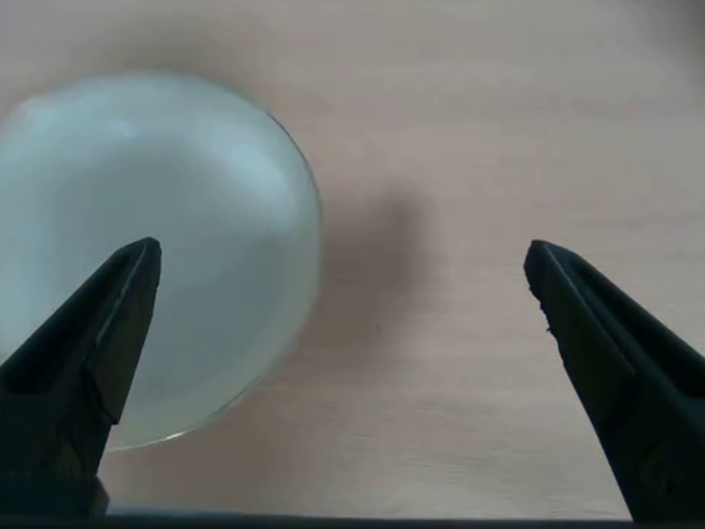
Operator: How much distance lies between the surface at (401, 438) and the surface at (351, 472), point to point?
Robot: 2.5 centimetres
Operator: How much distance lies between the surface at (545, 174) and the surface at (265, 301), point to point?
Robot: 14.5 centimetres
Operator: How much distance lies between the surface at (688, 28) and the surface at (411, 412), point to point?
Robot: 24.1 centimetres
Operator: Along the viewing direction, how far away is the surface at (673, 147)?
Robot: 24.1 centimetres
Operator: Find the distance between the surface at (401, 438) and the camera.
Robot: 20.1 centimetres
